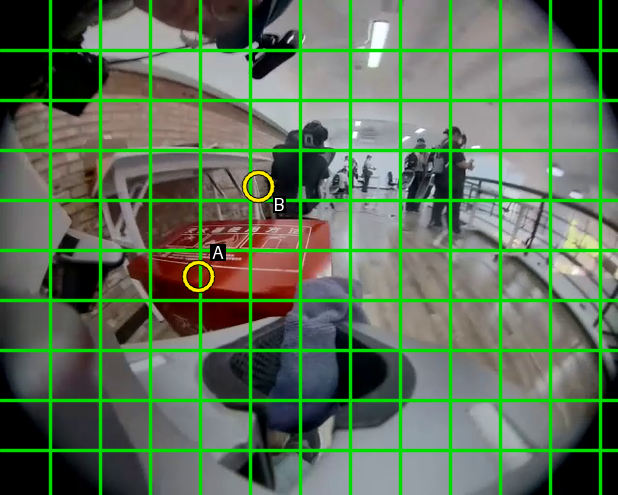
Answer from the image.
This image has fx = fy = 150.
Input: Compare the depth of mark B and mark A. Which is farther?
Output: mark B
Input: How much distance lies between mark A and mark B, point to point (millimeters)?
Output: 1877 millimeters
